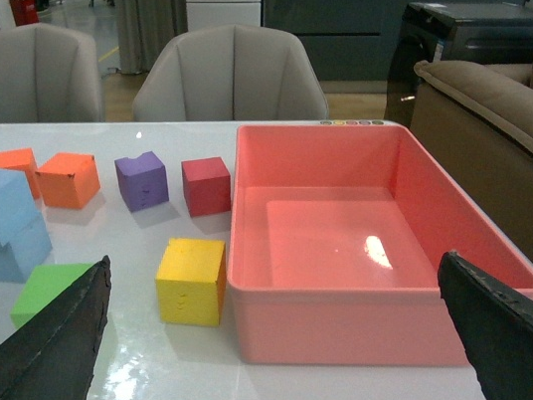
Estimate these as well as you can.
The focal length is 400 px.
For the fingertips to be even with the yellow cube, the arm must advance 0.206 m.
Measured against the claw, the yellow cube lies left.
